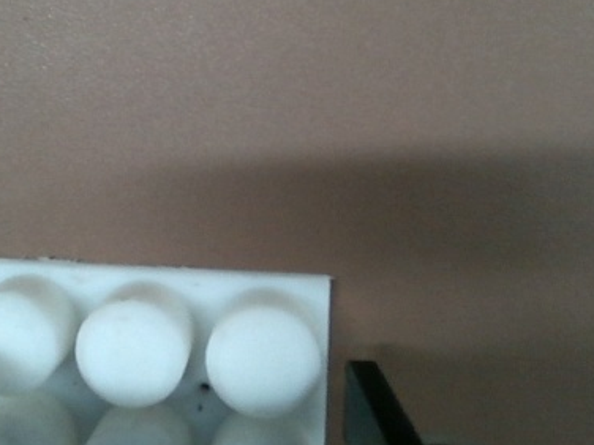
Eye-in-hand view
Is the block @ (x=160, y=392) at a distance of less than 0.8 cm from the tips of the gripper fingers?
No.
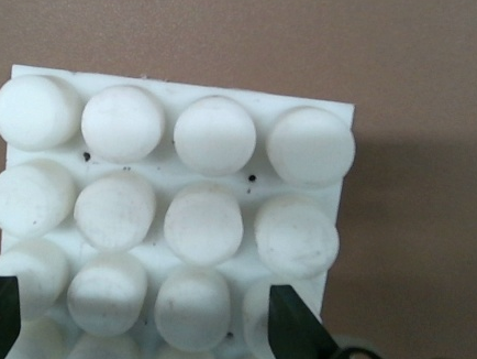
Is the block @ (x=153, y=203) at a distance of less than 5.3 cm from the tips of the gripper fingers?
Yes.
